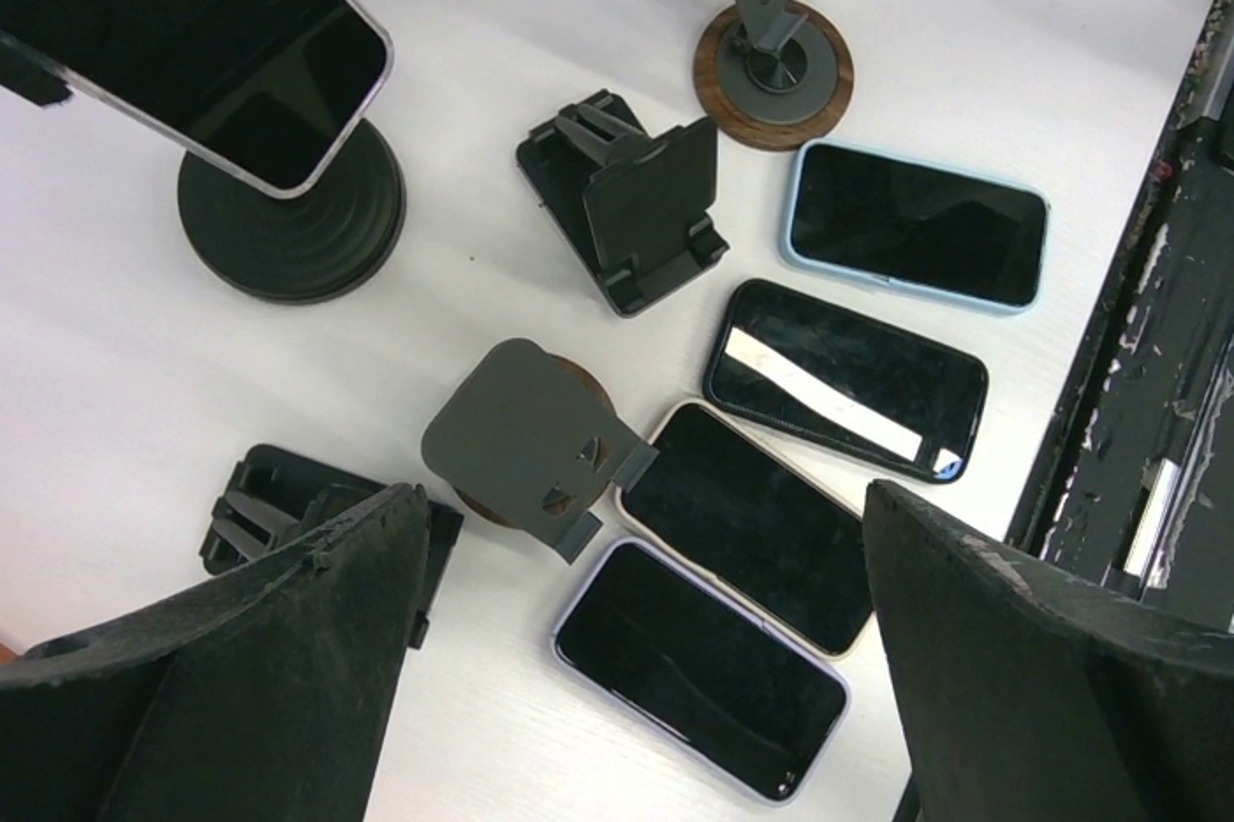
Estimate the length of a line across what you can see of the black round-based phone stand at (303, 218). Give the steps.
Physical size ≈ 11.0 cm
Edge pixels: (190, 240), (403, 200)
Size in the image = sqrt((403 - 190)^2 + (240 - 200)^2) = 217 px
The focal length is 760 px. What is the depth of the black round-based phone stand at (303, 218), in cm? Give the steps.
Distance from the camera = focal length * physical size / size in the image = 760 * 11.0 / 217 = 38.5 cm
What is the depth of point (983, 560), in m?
0.100
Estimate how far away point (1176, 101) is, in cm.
46.5
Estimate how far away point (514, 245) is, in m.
0.417
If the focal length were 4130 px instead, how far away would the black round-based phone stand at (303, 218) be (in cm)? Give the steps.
Distance from the camera = focal length * physical size / size in the image = 4130 * 11.0 / 217 = 209.4 cm
